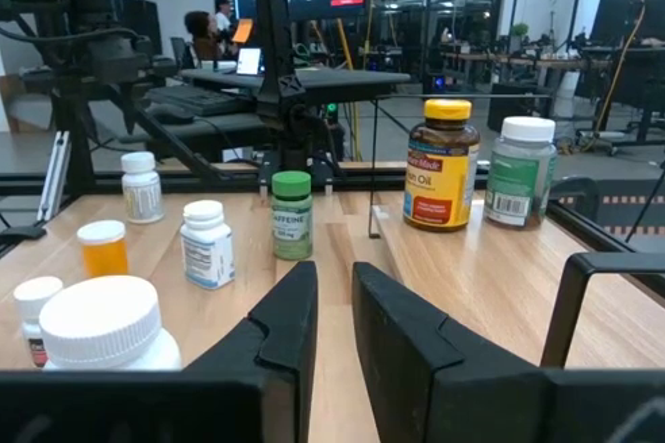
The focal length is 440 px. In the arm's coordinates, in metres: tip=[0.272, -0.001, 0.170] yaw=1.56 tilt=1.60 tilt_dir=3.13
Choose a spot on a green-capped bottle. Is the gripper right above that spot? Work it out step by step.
Green-capped bottle: at (289, 214)
Where the gripper would land: below the image
Error right in the image ≈ -0.019 m
Error up in the image ≈ 0.367 m
Image right, in the arm's axes = (cos(yaw), sin(yaw)) = (cos(1.56), sin(1.56)) = (0.011, 1.000)
Image up, in the arm's axes = (-sin(yaw), cos(yaw)) = (-1.000, 0.011)
Move = error right · image right + error up · image up = -0.019 · (0.011, 1.000) + 0.367 · (-1.000, 0.011) = (-0.367, -0.015) m
New position = tip + move = (0.272, -0.001) + (-0.367, -0.015) = (-0.095, -0.016) m
Distance to move = √((-0.367)² + (-0.015)²) = 0.367 m
Lined up (within 0.02 m)? 0.367 ≥ 0.02, so no
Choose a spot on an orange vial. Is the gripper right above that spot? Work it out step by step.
Orange vial: at (103, 249)
Where the gripper would land: below the image
Error right in the image ≈ -0.199 m
Error up in the image ≈ 0.292 m
Image right, in the arm's axes = (cos(yaw), sin(yaw)) = (cos(1.56), sin(1.56)) = (0.011, 1.000)
Image up, in the arm's axes = (-sin(yaw), cos(yaw)) = (-1.000, 0.011)
Move = error right · image right + error up · image up = -0.199 · (0.011, 1.000) + 0.292 · (-1.000, 0.011) = (-0.294, -0.196) m
New position = tip + move = (0.272, -0.001) + (-0.294, -0.196) = (-0.022, -0.197) m
Distance to move = √((-0.294)² + (-0.196)²) = 0.353 m
Lined up (within 0.02 m)? 0.353 ≥ 0.02, so no
